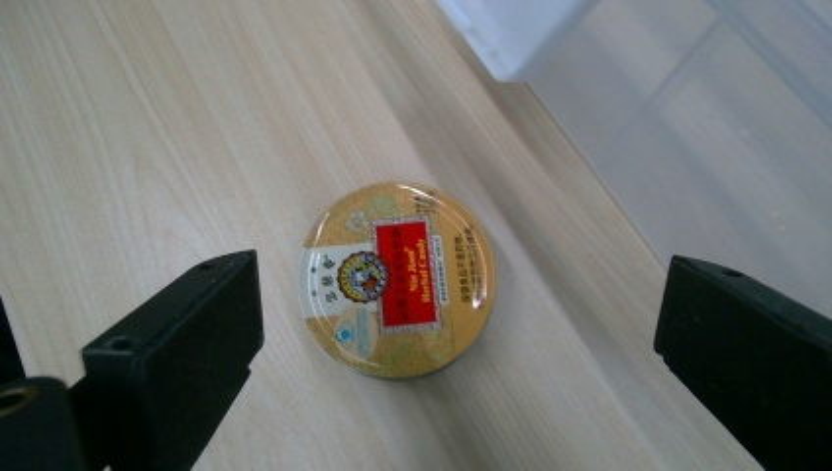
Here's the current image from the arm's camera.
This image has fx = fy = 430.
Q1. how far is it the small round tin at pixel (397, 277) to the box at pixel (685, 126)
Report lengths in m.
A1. 0.148 metres

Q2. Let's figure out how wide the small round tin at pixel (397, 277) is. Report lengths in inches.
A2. 2.6 inches

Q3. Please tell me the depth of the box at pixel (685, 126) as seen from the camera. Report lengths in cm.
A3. 18.9 centimetres

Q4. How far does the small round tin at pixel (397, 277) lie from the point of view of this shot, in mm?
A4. 148 millimetres

